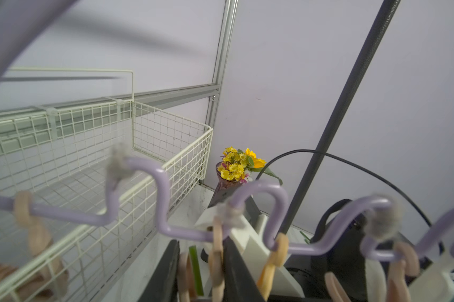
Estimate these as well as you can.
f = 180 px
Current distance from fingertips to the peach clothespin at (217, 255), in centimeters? 1.3
